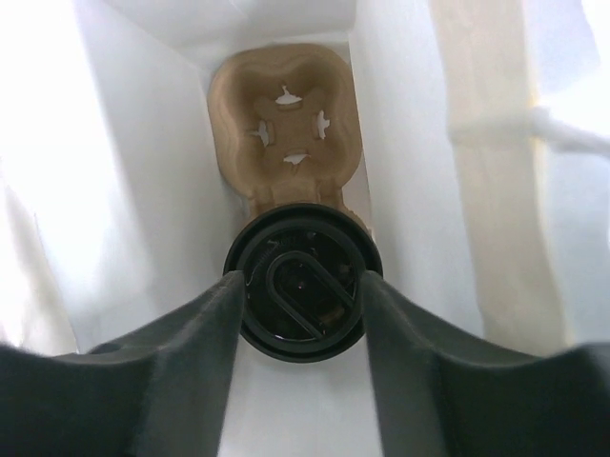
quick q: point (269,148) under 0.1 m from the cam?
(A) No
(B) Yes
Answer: A
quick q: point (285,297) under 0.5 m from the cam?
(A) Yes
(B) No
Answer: A
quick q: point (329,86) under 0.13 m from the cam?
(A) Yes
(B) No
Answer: B
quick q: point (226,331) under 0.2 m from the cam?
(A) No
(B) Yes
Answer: B
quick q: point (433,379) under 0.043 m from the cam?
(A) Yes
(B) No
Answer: B
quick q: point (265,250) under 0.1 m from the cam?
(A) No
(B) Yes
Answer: A
